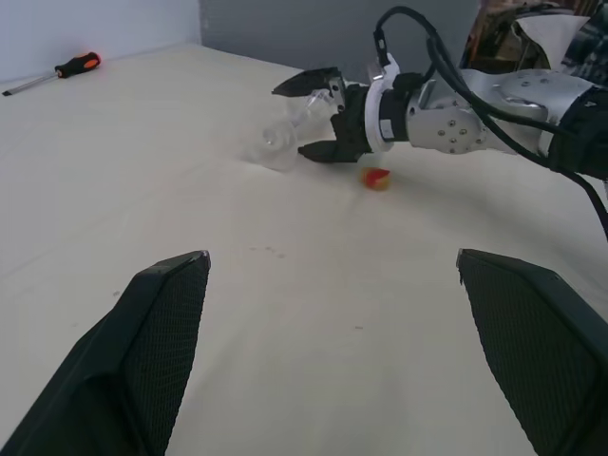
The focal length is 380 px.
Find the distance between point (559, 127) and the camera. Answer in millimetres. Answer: Point (559, 127) sits about 262 millimetres away.
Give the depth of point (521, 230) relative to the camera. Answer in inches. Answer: Estimated at 13.7 inches.
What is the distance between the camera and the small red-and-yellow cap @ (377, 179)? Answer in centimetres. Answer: It's roughly 38.1 centimetres from the lens.
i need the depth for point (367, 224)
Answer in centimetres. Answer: The camera is 33.9 centimetres from point (367, 224).
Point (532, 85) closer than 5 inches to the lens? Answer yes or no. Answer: no
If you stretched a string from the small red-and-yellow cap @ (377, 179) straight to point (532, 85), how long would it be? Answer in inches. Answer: Around 6.0 inches, point to point.
